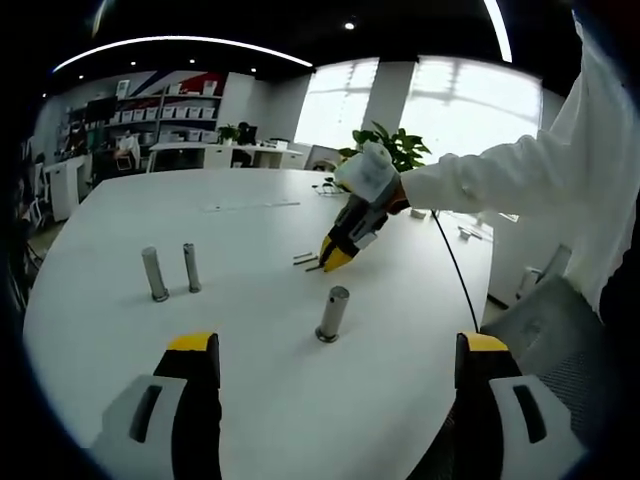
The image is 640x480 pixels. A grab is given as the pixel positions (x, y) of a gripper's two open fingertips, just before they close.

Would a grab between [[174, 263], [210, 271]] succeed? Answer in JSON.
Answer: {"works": true}

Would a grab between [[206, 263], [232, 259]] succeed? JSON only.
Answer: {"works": false, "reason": "misses"}

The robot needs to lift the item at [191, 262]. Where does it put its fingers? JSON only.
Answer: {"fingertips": [[178, 269], [204, 265]]}

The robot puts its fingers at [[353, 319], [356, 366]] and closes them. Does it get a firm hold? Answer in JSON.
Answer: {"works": false, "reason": "slips"}

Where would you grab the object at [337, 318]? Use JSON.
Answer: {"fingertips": [[315, 296], [354, 331]]}

